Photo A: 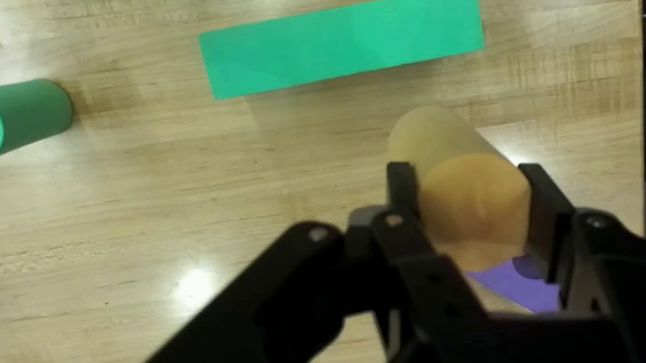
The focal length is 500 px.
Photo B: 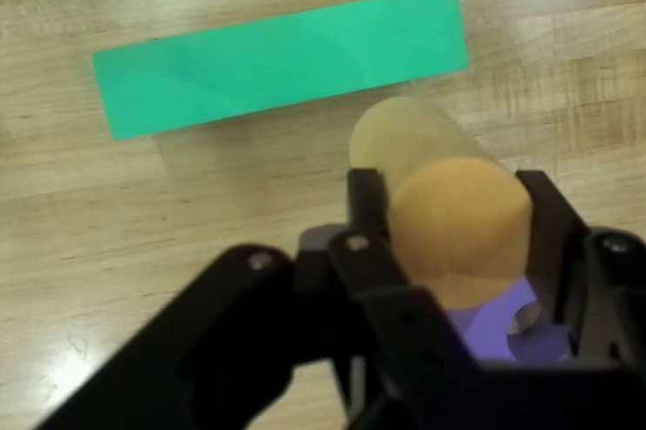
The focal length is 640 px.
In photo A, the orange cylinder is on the right.
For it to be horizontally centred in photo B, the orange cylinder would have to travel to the left.
